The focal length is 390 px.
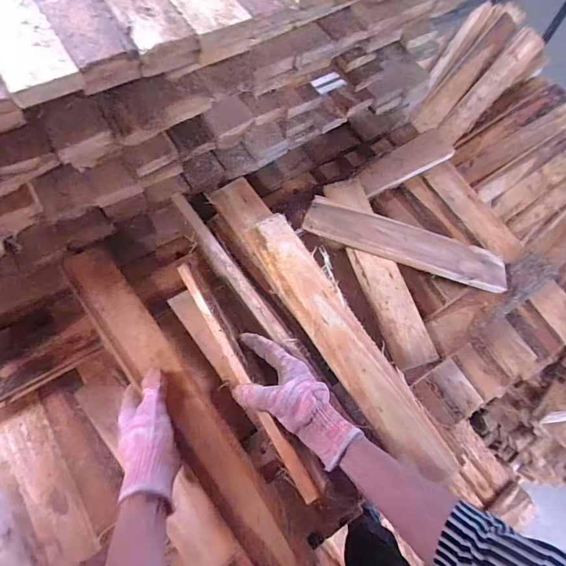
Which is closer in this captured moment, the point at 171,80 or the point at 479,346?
the point at 171,80

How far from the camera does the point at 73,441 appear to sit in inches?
21.47

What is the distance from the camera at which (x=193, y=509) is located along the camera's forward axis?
0.46m

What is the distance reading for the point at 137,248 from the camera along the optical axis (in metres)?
0.65

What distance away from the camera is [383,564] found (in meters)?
0.62

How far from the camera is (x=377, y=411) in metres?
0.48

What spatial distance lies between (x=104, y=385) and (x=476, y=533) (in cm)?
48.8

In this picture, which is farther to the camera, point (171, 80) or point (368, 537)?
point (368, 537)

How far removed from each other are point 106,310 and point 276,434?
0.904 feet

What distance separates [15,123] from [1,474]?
45.7cm

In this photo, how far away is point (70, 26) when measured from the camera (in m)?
0.39

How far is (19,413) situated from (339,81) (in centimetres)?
74.7

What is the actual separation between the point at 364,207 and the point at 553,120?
88.8 centimetres

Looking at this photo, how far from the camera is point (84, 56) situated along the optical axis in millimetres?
379

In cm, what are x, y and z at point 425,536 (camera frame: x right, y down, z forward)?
(13.4, 23.8, 36.2)

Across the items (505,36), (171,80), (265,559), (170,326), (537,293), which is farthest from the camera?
(505,36)

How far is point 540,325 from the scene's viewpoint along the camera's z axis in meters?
0.67

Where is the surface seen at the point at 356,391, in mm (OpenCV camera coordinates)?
(93, 137, 489)

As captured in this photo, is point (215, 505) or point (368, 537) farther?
point (368, 537)

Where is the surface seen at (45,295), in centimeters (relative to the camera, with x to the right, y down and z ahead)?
(-36.2, 1.8, 58.8)

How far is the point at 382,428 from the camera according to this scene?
0.47 metres

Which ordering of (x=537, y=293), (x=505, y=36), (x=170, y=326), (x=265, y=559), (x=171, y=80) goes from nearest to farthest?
(x=265, y=559) → (x=171, y=80) → (x=170, y=326) → (x=537, y=293) → (x=505, y=36)

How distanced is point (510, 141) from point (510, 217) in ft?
0.77
